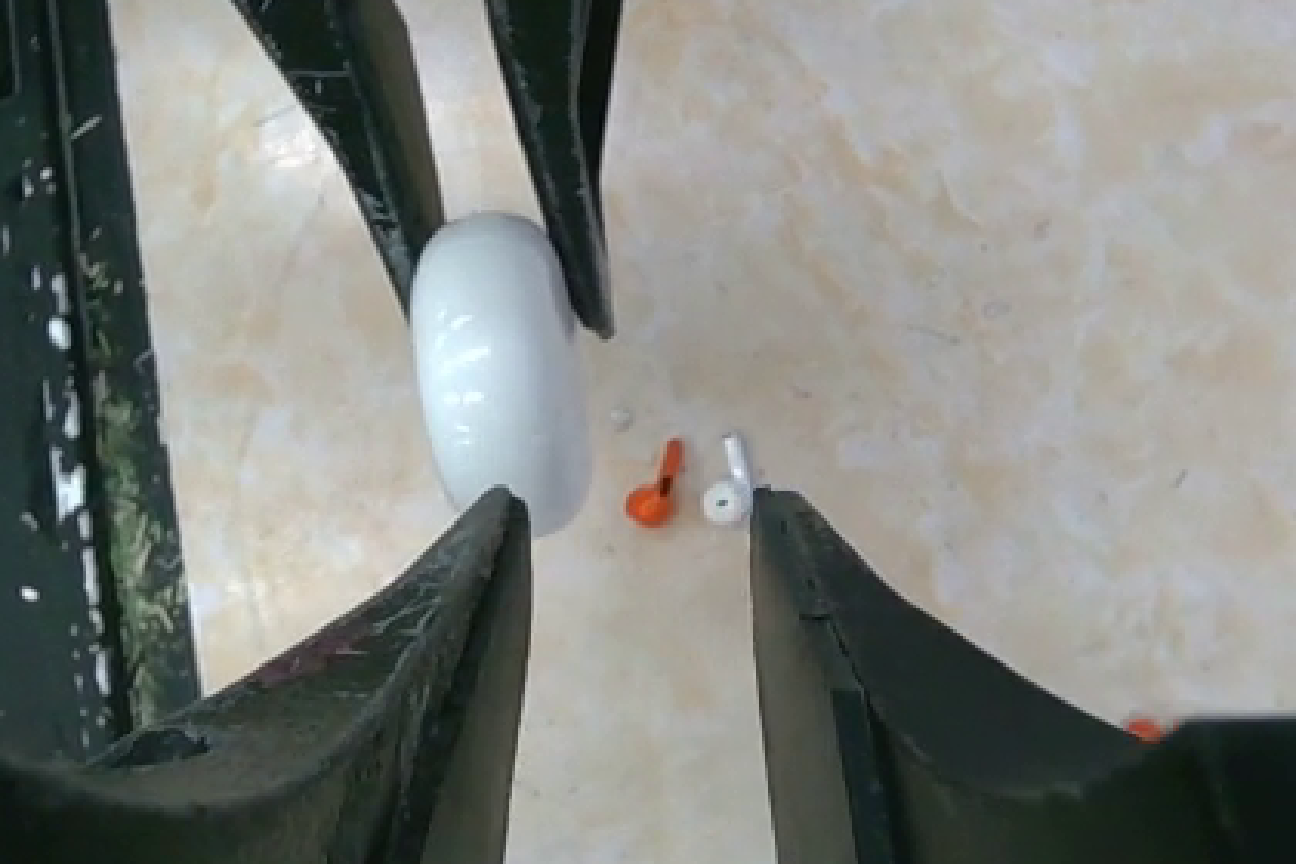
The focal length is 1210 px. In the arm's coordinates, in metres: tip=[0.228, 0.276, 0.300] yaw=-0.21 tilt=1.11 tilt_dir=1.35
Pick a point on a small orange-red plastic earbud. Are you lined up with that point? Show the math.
Small orange-red plastic earbud: at (661, 492)
Spot straight below the gripper: (624, 597)
Offset right in the picture ≈ 0.013 m
Offset up in the picture ≈ 0.035 m
Picture right, in the arm's axes = (cos(yaw), sin(yaw)) = (cos(-0.21), sin(-0.21)) = (0.978, -0.208)
Picture up, in the arm's axes = (-sin(yaw), cos(yaw)) = (0.208, 0.978)
Move = offset right * picture right + offset up * picture up = 0.013 * (0.978, -0.208) + 0.035 * (0.208, 0.978) = (0.020, 0.032) m
Goal = tip + move = (0.228, 0.276) + (0.020, 0.032) = (0.248, 0.308) m
Distance to move = sqrt(0.020^2 + 0.032^2) = 0.038 m
Lined up (within 0.02 m)? 0.038 >= 0.02, so no
